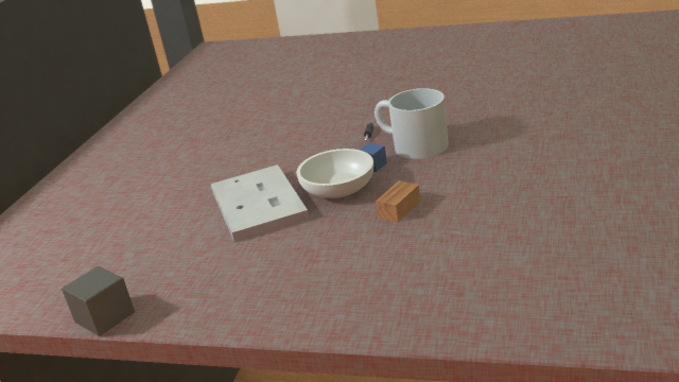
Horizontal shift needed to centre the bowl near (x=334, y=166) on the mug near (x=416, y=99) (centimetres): 14.9 centimeters
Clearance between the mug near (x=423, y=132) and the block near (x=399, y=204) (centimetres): 10.1 centimeters
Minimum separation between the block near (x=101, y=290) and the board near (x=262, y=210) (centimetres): 15.1 centimeters
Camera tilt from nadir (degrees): 62°
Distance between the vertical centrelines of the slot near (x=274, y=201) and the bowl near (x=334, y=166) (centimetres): 8.7 centimeters
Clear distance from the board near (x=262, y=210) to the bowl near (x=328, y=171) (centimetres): 1.1 centimeters
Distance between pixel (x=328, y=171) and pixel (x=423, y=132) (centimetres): 13.7 centimeters
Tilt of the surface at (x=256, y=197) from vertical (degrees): 90°
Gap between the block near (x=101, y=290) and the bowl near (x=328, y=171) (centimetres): 25.8 centimeters
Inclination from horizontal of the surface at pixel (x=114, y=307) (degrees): 90°
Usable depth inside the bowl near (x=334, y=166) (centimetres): 2.6 centimeters
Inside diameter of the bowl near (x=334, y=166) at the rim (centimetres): 9.0 centimeters
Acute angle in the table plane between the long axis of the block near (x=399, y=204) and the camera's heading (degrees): 40°
